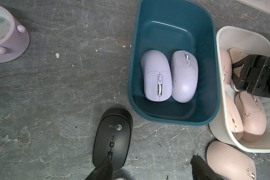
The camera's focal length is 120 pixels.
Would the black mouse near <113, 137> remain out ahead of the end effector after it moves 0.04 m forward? yes
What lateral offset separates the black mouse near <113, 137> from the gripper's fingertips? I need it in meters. Roughly 0.065 m to the left.
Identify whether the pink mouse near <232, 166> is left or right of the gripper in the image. It's right for the pink mouse near <232, 166>.
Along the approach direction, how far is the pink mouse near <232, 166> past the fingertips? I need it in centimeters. 9.0 cm.
